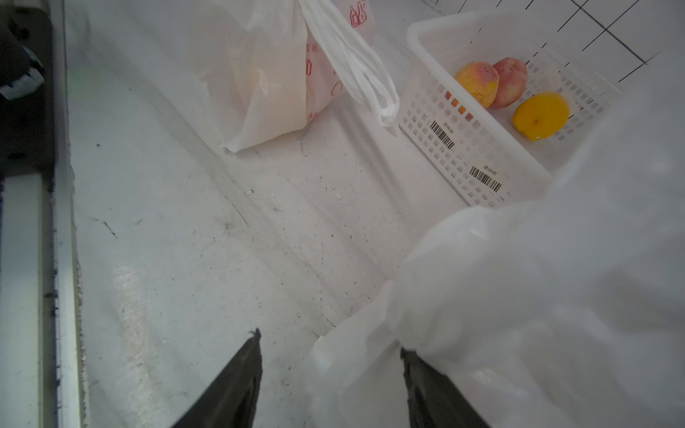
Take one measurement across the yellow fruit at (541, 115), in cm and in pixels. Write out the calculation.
True size ≈ 6.6 cm
Edges: (530, 98), (554, 133)
Size in pixels = √((554 - 530)² + (133 - 98)²) = 42 px
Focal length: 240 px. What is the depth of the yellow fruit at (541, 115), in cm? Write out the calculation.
Distance from the camera = focal length · true size / size in pixels = 240 · 6.6 / 42 = 37.7 cm
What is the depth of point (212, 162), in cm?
24.4
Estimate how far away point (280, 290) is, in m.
0.21
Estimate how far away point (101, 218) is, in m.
0.20
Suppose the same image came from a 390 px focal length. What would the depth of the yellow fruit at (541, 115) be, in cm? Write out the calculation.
Distance from the camera = focal length · true size / size in pixels = 390 · 6.6 / 42 = 61.3 cm
